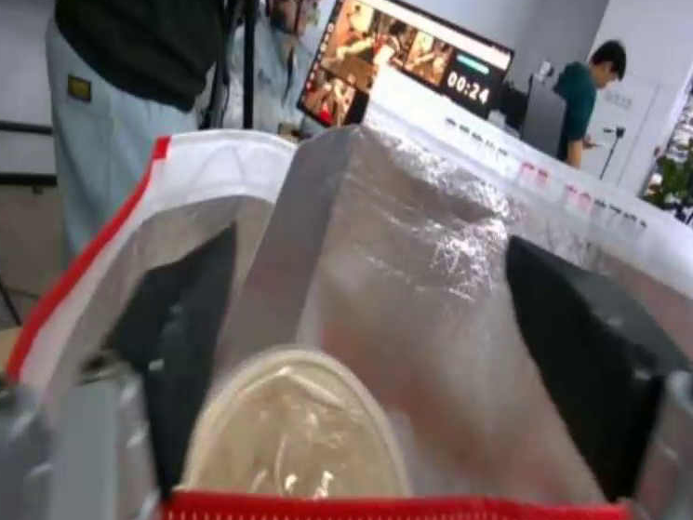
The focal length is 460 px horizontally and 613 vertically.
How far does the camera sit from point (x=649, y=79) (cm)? Close to 462.0cm.
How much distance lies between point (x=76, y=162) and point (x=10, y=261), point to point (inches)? Around 57.8in, point to point.
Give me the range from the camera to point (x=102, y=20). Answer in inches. The depth is 32.8in.
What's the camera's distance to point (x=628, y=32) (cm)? It's about 470.1cm away.
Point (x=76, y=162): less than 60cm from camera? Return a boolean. false
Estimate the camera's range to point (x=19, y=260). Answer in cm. It's roughly 199.4cm from the lens.
